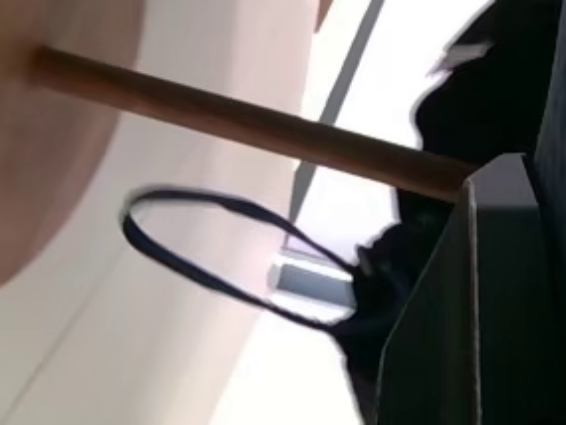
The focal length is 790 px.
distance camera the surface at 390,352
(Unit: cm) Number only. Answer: 6.8
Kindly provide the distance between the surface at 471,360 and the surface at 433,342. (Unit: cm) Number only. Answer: 0.4
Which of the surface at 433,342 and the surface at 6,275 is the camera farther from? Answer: surface at 6,275
